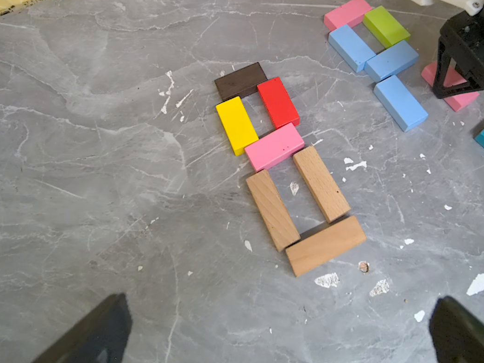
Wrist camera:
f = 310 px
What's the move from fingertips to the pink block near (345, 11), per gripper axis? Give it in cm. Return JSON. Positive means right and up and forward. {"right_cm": 9.5, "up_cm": 3.9, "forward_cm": 38.0}
